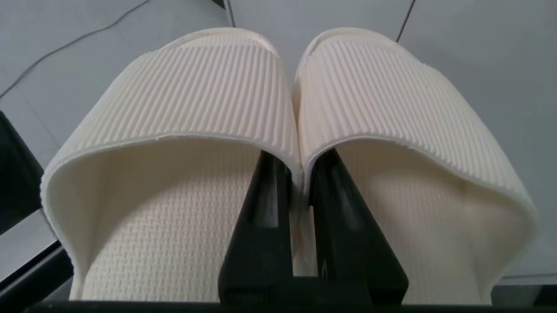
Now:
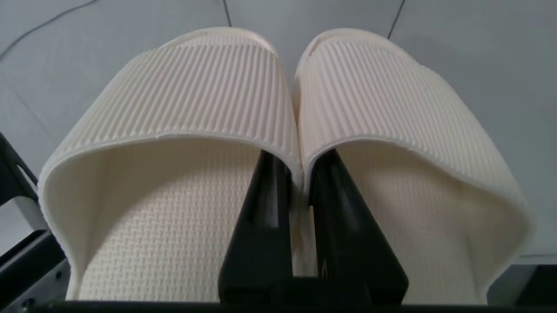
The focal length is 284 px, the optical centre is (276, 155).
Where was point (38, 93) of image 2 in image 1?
[55, 111]
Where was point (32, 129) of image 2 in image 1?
[48, 145]
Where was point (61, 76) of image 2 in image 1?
[77, 95]
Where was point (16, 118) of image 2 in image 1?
[33, 135]
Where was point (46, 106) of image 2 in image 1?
[62, 124]
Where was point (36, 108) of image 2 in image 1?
[52, 125]
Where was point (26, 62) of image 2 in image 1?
[45, 82]
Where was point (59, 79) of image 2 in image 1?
[75, 98]
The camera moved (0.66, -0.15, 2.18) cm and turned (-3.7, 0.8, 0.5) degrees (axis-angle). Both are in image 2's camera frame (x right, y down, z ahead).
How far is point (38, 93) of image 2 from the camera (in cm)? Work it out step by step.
Same point in image 1: (55, 111)
Lens distortion: small
Corrected for the turn = (55, 111) rotated by (3.7, -0.8, -0.5) degrees = (45, 93)
Shift in x = 45 − 38 = 7 px, too small to triangulate
Depth ≈ 89.0 cm
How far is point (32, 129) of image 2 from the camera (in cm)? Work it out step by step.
Same point in image 1: (48, 145)
Lens distortion: small
Corrected for the turn = (48, 145) rotated by (3.7, -0.8, -0.5) degrees = (40, 128)
Shift in x = 40 − 32 = 8 px, too small to triangulate
Depth ≈ 85.4 cm
